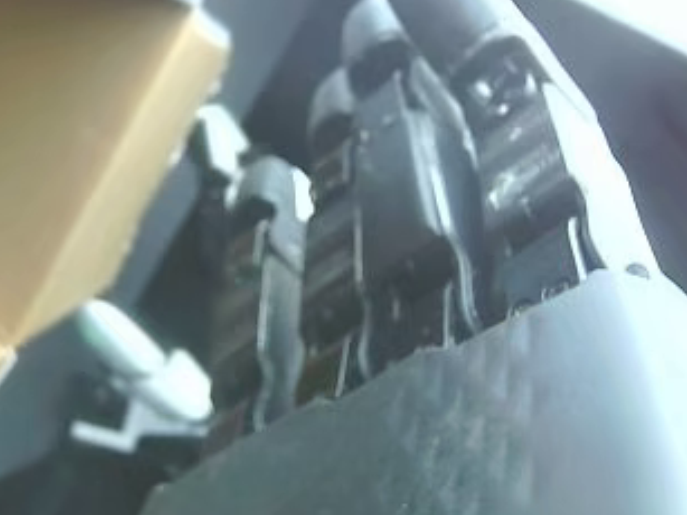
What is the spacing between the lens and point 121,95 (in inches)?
9.95

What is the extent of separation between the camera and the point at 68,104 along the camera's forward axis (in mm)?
257

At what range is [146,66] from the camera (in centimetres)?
25.0

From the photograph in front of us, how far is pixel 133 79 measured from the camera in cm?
25.2
